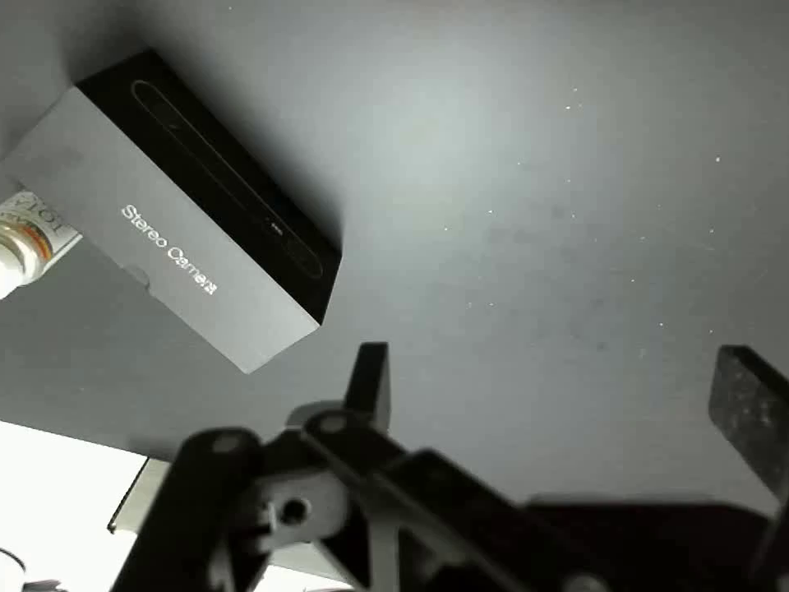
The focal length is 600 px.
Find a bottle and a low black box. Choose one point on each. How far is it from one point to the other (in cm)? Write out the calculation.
Bottle: at (20, 230), depth ≈ 40.3 cm
Low black box: at (176, 222), depth ≈ 37.3 cm
Offset across the image ≈ 11.7 cm
Depth offset = 40.3 − 37.3 = 3.0 cm
Straight-line distance = √(offset across the image² + depth offset²) = √(11.7² + 3.0²) = 12.1 cm
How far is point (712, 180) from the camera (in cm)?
45.6
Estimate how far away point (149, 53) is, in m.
0.406
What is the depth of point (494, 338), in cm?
54.4
